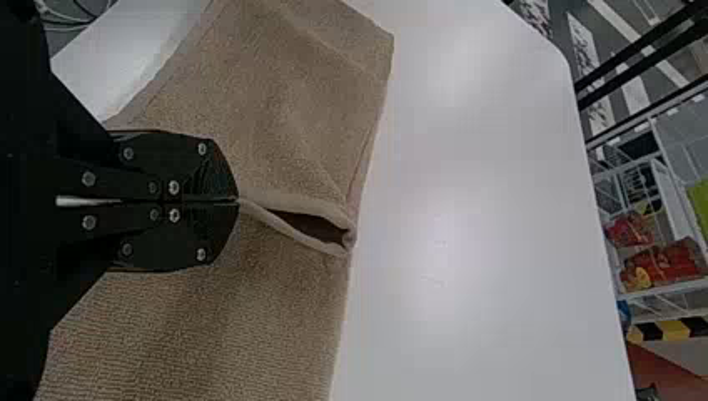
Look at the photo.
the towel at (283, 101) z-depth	0.30 m
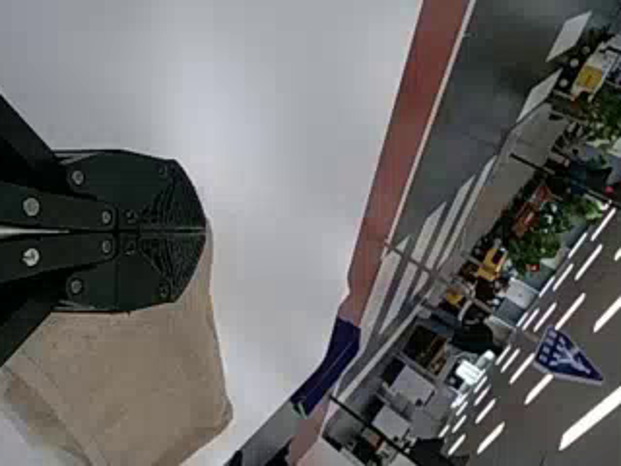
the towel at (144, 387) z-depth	0.41 m
